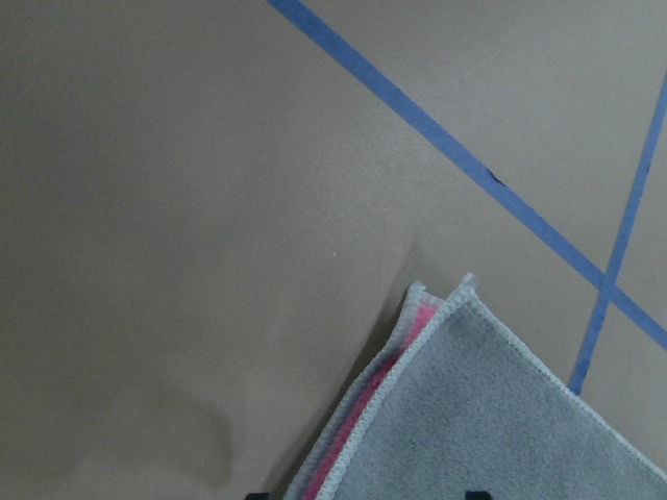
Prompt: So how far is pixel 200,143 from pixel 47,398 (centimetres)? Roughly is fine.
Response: Around 10 cm.

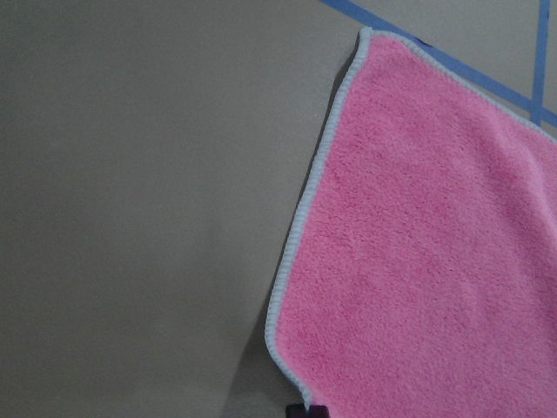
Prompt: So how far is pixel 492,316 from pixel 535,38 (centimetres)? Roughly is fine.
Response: Around 20 cm.

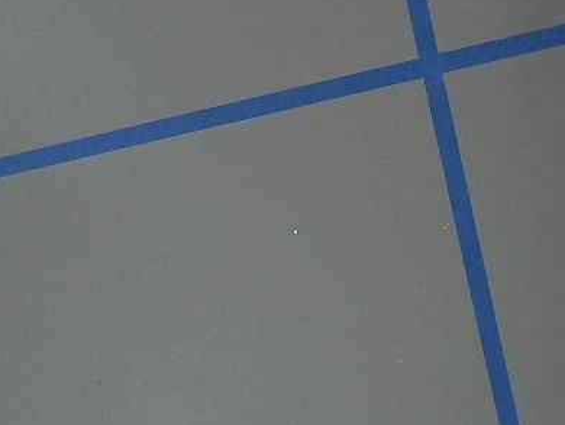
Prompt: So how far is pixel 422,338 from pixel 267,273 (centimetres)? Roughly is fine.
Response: Around 9 cm.

